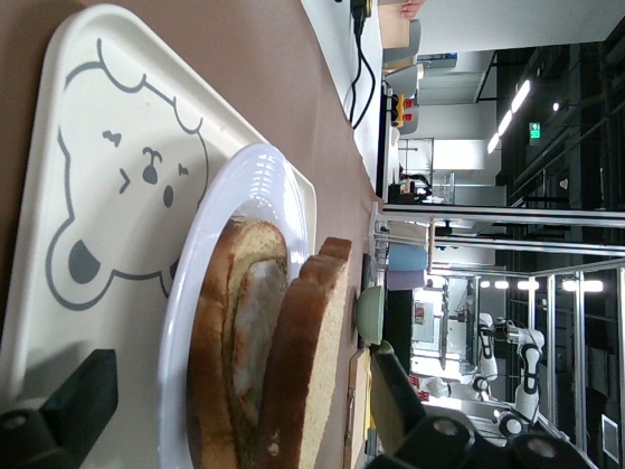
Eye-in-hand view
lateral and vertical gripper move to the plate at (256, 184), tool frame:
right: 0.2 cm, then up: 7.0 cm
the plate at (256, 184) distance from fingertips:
11.1 cm
